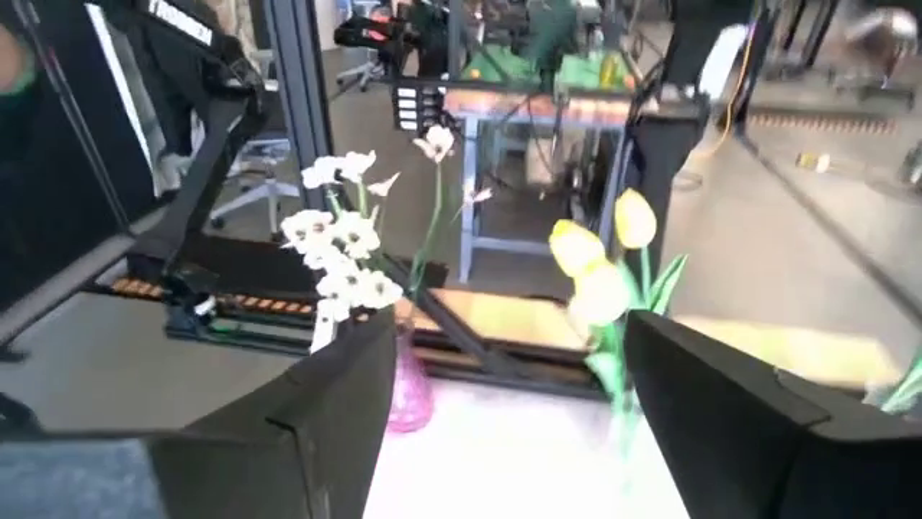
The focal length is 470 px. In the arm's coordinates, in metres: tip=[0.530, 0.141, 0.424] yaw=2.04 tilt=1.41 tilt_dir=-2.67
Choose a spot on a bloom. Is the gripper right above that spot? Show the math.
Bloom: at (636, 218)
Going straight down, the gripper lands: below the image
Gap right in the image ≈ 0.139 m
Gap up in the image ≈ 0.272 m
Image right, in the arm's axes = (cos(yaw), sin(yaw)) = (cos(2.04), sin(2.04)) = (-0.452, 0.892)
Image up, in the arm's axes = (-sin(yaw), cos(yaw)) = (-0.892, -0.452)
Move = gap right × image right + gap up × image up = 0.139 × (-0.452, 0.892) + 0.272 × (-0.892, -0.452) = (-0.305, 0.001) m
New position = tip + move = (0.530, 0.141) + (-0.305, 0.001) = (0.225, 0.142) m
Distance to move = √((-0.305)² + 0.001²) = 0.305 m
Lined up (within 0.02 m)? 0.305 ≥ 0.02, so no
